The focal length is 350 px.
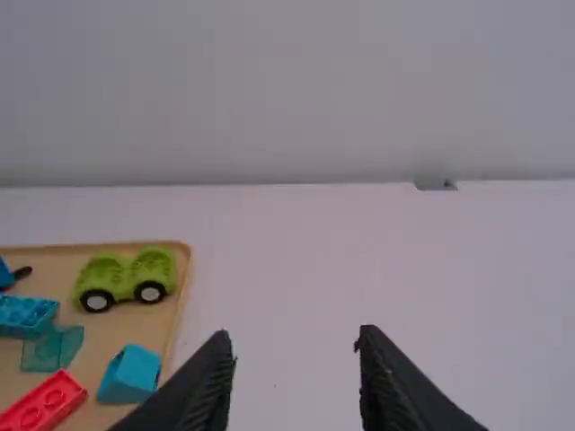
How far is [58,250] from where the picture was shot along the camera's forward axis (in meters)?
0.41

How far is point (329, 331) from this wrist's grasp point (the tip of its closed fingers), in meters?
0.24

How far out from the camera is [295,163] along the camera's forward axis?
0.58 meters

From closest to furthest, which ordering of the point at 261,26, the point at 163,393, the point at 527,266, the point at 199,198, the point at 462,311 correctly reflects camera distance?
1. the point at 163,393
2. the point at 462,311
3. the point at 527,266
4. the point at 261,26
5. the point at 199,198

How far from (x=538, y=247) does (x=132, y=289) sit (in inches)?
18.36

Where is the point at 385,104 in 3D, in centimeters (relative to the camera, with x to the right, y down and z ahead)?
(13.9, -17.6, 53.7)

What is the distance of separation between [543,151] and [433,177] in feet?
0.62

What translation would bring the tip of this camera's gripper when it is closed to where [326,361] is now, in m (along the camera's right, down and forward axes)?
(0.026, 0.087, 0.203)

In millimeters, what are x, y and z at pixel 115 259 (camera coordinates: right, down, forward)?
(-187, 43, 362)

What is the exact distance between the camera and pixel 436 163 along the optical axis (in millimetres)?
594

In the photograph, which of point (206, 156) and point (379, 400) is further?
point (206, 156)

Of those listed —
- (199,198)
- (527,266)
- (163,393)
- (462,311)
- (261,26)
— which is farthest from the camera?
(199,198)

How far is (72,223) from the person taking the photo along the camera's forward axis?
47.0cm

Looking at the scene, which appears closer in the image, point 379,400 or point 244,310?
point 379,400

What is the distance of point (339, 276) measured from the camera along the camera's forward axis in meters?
0.39

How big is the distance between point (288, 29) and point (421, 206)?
1.018 ft

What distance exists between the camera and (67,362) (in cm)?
28.8

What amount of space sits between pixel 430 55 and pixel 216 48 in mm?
304

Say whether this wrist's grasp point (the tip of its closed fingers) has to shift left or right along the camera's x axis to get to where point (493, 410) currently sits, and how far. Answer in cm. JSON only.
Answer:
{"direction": "right", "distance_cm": 15.0}

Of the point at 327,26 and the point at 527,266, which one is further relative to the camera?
the point at 327,26

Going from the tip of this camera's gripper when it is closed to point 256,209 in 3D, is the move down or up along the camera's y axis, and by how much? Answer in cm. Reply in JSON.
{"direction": "up", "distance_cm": 4.8}

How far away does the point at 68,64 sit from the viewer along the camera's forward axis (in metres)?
0.48

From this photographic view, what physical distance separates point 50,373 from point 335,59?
48.6 cm

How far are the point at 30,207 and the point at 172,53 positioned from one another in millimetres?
301

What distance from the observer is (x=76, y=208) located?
0.50 metres

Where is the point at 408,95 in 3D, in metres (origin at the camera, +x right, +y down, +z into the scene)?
(0.172, -0.188, 0.531)

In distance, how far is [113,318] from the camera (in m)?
0.33
